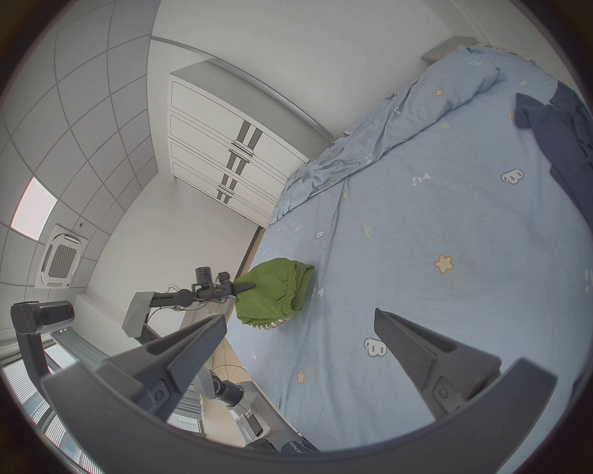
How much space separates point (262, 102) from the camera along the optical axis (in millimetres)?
1183

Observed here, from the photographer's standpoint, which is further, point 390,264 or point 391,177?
point 391,177

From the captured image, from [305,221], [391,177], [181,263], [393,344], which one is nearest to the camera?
[393,344]

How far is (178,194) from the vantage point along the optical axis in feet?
10.008

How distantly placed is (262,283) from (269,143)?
1.228 m

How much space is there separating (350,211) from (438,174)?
11.67 inches

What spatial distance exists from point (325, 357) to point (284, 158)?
4.765ft

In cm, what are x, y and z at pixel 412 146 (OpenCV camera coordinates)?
(38.4, -29.9, 40.9)

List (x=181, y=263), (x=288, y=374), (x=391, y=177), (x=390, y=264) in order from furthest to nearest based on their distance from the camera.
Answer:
(x=181, y=263)
(x=391, y=177)
(x=288, y=374)
(x=390, y=264)

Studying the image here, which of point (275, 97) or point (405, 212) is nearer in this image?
point (405, 212)

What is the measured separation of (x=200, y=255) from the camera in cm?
305.7

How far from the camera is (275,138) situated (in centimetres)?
120.1

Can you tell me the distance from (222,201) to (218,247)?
4.326 ft

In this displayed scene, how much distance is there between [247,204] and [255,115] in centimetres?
128.9

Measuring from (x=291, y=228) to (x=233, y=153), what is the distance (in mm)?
1129

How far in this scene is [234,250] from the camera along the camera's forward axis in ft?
11.255

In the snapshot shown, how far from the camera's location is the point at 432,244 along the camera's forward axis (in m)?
0.256

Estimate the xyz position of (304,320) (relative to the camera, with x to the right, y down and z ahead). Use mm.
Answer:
(27, 248, 447)

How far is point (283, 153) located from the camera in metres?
1.319

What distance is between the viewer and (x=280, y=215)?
3.982 feet

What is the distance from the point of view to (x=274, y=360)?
17.82 inches

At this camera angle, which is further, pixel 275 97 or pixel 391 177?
pixel 275 97

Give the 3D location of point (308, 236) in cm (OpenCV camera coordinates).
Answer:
(5.4, -0.3, 71.2)
